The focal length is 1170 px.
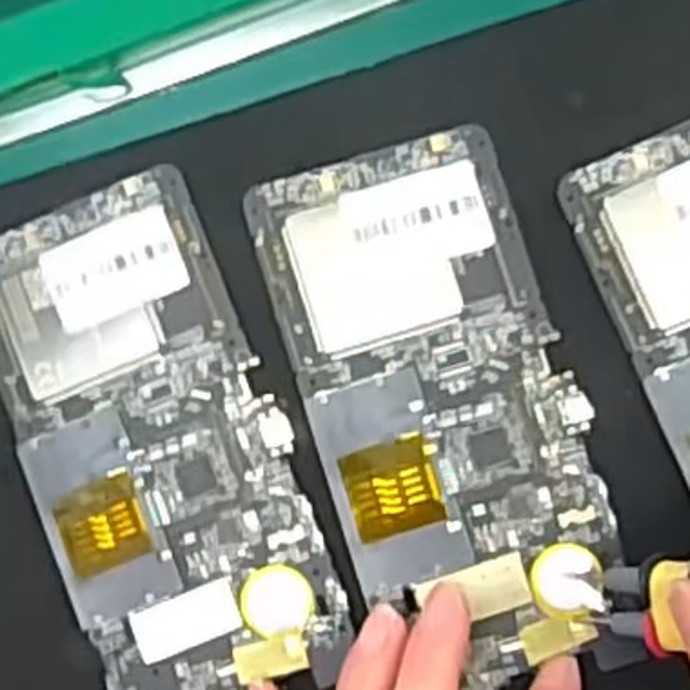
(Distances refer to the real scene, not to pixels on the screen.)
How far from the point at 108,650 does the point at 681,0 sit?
0.247 meters

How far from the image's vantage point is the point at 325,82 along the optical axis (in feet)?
1.158

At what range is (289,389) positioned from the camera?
33.0 cm

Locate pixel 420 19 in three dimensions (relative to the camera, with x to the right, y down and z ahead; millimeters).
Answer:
(23, -97, 356)

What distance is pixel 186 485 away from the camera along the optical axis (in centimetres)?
33.3

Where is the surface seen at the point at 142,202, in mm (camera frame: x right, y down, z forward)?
(-59, -41, 348)

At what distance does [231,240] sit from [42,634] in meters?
0.127

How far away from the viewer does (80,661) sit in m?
0.336

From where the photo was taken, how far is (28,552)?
0.340 meters

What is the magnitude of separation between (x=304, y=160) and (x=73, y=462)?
0.109 m

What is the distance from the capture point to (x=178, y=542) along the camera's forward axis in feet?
1.080

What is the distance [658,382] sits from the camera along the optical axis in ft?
1.055

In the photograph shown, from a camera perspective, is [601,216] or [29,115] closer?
[601,216]

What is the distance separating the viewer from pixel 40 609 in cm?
33.8

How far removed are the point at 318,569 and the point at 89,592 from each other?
0.065m

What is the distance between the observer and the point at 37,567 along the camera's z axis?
0.339m

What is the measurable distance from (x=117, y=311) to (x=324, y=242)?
0.210 ft

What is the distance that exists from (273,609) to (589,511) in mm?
92

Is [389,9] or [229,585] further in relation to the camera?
[389,9]

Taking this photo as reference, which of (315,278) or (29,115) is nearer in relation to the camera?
(315,278)

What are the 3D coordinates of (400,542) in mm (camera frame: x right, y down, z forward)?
(15, 54, 319)
